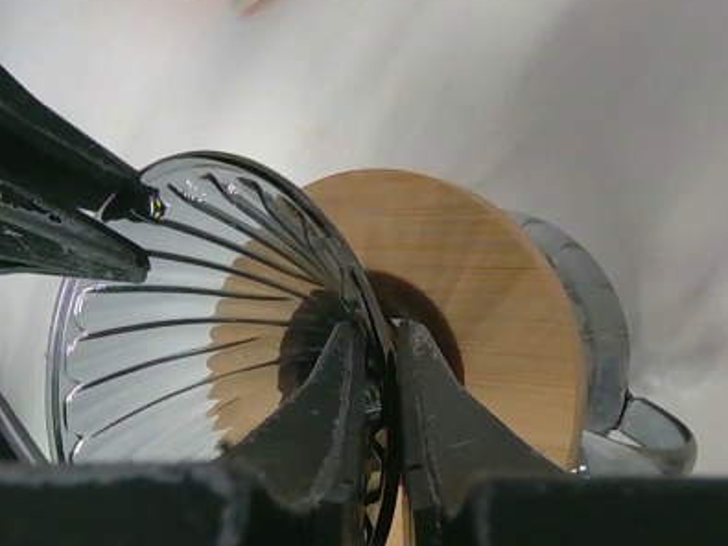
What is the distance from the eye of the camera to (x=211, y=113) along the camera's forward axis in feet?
1.239

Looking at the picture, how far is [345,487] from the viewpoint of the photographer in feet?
0.229

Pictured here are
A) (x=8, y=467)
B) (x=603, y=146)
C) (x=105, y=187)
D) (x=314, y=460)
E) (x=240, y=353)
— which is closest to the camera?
(x=8, y=467)

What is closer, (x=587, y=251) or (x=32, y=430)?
(x=587, y=251)

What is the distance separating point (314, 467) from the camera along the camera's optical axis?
7.8 centimetres

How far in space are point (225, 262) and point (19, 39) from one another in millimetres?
359

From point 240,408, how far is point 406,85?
170 mm

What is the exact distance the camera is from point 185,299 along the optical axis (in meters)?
0.203

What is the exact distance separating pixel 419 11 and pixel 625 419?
0.625ft

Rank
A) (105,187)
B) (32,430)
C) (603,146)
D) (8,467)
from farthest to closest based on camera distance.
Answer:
(32,430) → (603,146) → (105,187) → (8,467)

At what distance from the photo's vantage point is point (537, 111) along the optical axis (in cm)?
28.6

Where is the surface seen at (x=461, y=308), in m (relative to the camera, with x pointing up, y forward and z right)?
(-0.009, 0.190, 0.026)

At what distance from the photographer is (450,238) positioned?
193mm

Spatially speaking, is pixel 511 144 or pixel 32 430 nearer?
pixel 511 144

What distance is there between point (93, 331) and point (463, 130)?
0.175 metres

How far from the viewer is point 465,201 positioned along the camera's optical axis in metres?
0.192

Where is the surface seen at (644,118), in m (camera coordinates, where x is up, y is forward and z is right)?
(0.058, 0.264, 0.105)

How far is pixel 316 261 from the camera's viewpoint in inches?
7.03

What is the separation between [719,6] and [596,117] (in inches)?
2.25

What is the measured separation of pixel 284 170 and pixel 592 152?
0.149 metres

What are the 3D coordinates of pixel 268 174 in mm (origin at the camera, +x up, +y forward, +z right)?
(22, 162, -21)

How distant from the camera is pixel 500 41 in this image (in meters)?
0.294

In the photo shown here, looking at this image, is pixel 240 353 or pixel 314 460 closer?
pixel 314 460
